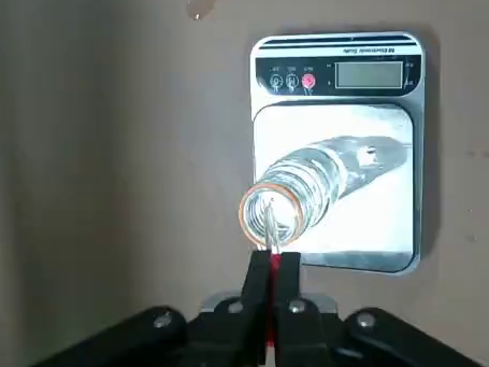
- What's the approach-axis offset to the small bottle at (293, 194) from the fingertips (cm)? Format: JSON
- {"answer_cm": 10}
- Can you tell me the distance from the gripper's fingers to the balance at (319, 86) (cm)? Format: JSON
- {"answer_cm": 22}
